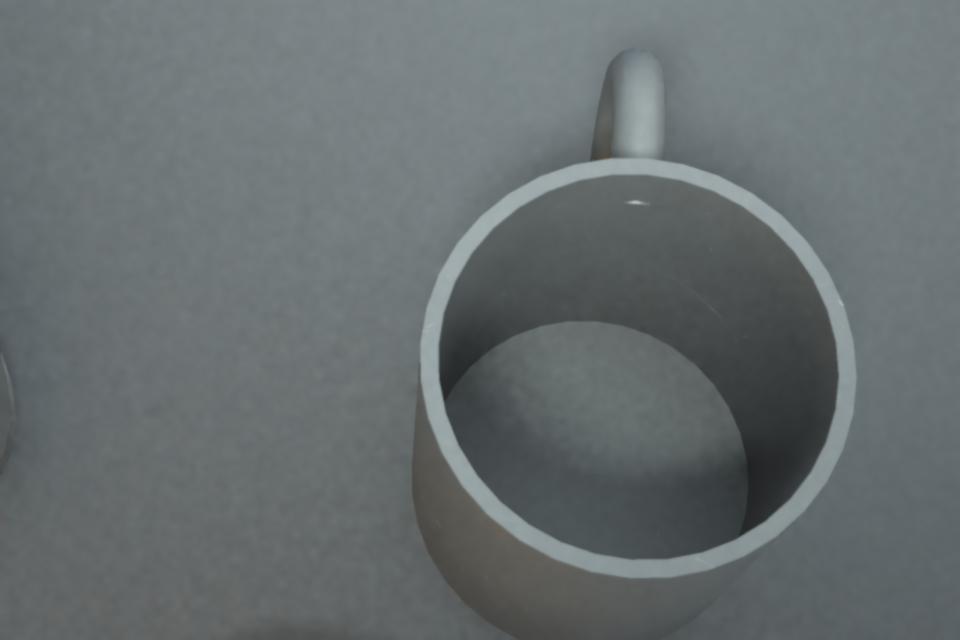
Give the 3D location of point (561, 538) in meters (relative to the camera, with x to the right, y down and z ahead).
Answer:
(0.017, 0.045, 0.397)

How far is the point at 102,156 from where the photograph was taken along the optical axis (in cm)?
42.2

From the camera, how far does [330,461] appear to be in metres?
0.40

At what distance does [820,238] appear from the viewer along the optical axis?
42.4 centimetres

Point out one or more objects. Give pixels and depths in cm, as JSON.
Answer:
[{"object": "mug", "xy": [623, 387], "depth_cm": 40.7}]

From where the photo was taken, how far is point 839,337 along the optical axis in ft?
1.07

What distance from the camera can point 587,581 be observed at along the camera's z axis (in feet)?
1.04

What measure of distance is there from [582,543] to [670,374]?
0.137 ft

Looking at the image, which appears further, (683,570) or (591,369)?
(591,369)

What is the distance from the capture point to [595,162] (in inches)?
13.09

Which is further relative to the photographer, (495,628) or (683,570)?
(495,628)

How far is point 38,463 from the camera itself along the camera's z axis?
400mm

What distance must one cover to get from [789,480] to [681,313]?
0.177 feet

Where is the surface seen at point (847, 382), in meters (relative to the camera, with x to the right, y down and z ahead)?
(0.062, 0.011, 0.322)

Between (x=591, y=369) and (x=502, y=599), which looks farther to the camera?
(x=591, y=369)

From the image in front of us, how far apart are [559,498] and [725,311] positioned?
5.6 cm

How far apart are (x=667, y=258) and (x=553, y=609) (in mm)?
71

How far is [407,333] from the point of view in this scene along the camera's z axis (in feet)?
1.35
